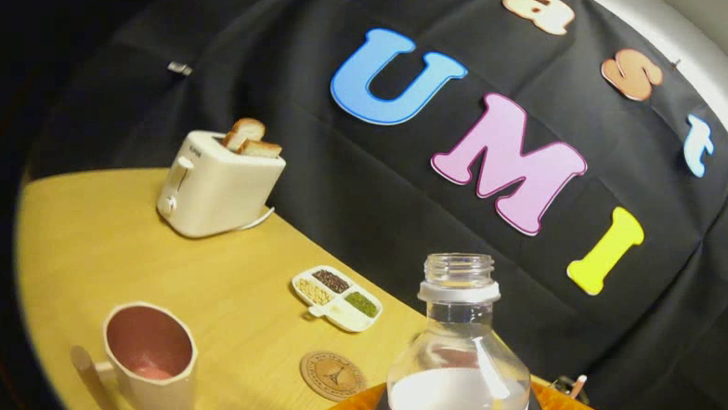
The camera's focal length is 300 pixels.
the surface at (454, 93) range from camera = 69 centimeters.
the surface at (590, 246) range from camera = 62 centimeters.
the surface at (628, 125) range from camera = 58 centimeters.
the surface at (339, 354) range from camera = 36 centimeters.
